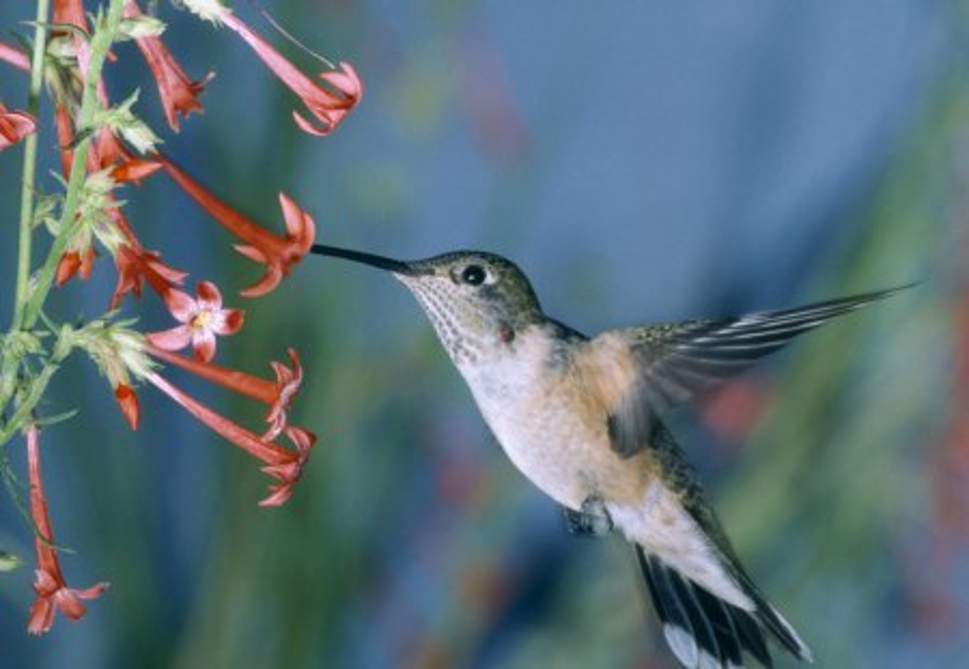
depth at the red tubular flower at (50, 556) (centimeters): 31.5
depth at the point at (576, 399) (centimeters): 41.5
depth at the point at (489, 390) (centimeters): 40.2
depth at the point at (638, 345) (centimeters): 40.9
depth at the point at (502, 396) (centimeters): 40.3
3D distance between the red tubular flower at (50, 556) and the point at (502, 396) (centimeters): 10.6
